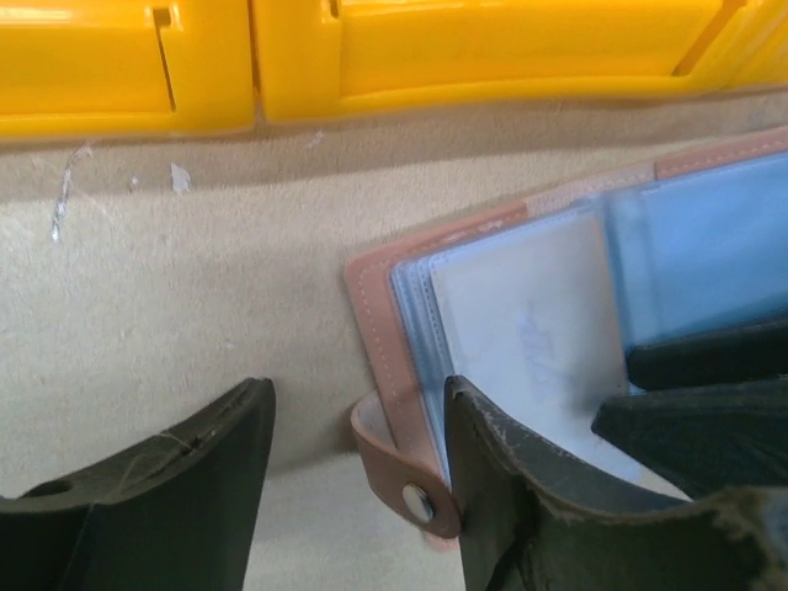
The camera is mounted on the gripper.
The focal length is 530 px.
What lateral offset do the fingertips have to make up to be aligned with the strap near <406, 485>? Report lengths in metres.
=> right by 0.013
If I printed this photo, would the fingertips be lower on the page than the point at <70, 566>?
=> no
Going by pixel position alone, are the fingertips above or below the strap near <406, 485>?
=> above
